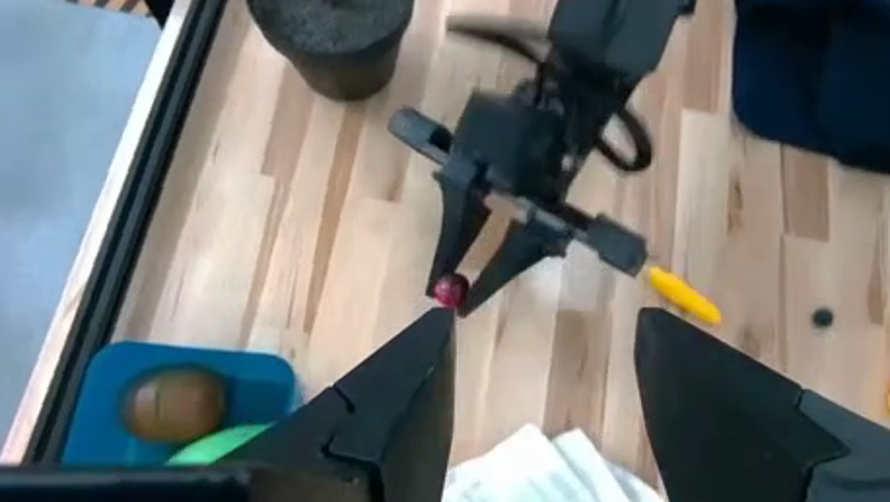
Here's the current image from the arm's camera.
Find the gripper displacement, left-right and up-down in the camera view, that aligns it with the brown kiwi at 175,401. Use inches. Tell me briefly. Jog 8.6 inches to the left and 7.2 inches down.
How far do the fingertips need to slide left or right to match up with the fruit at 447,288? Use inches. Tell me briefly. Close to 1.7 inches to the left.
How far forward of the tool tip is the brown kiwi at 175,401, along the tool axis? Use inches. Tell me briefly. About 9.5 inches, forward only.
